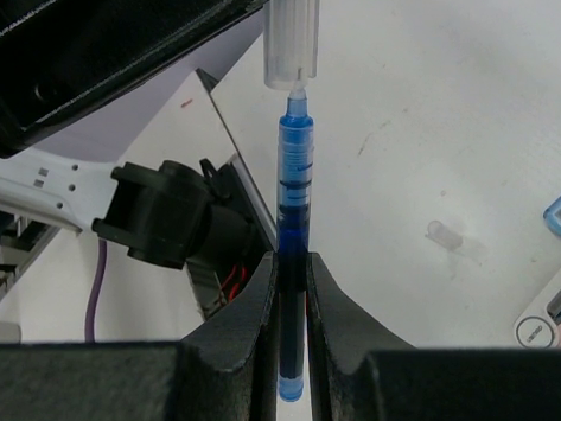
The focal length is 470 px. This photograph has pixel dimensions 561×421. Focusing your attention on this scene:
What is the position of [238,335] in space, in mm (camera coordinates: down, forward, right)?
(22, 85, -7)

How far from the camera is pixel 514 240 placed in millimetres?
324

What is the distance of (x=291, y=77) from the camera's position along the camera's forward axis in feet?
0.362

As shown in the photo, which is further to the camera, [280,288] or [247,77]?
[247,77]

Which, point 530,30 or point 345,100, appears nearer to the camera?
point 530,30

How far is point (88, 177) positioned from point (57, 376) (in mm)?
392

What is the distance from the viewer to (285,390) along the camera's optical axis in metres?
0.157

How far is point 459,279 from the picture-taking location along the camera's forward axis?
1.118 ft

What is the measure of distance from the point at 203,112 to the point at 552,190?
43.6 centimetres

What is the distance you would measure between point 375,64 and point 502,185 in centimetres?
18.8

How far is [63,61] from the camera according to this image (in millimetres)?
114

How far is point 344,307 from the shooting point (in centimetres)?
10.1

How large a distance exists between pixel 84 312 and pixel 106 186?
0.341m

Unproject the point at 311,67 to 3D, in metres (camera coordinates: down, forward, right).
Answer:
(-0.034, 0.111, 0.007)

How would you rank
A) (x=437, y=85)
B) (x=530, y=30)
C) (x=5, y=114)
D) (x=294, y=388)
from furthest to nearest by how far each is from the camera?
1. (x=437, y=85)
2. (x=530, y=30)
3. (x=294, y=388)
4. (x=5, y=114)

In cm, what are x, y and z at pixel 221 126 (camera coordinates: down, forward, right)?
(-10.6, 59.0, -7.5)

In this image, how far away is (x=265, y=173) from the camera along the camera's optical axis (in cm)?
51.6

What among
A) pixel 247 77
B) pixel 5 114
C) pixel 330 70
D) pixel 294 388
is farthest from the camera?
pixel 247 77

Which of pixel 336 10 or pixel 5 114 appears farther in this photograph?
pixel 336 10

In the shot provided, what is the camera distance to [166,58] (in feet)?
0.357

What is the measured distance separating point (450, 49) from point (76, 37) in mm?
371

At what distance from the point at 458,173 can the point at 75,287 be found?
0.578 m

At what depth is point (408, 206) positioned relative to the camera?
38.7cm
